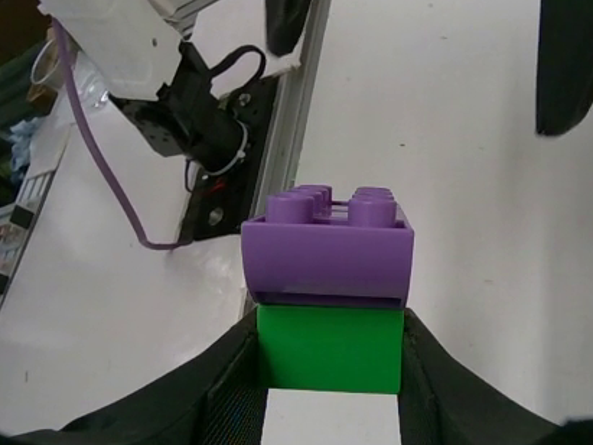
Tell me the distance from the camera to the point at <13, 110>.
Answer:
Roughly 3.702 metres
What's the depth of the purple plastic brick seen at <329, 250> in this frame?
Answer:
Roughly 0.104 metres
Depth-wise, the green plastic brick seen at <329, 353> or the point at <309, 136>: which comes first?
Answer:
The green plastic brick seen at <329, 353>
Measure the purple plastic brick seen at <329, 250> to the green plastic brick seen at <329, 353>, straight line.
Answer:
Roughly 0.026 metres
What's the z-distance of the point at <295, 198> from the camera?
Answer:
Roughly 0.109 metres
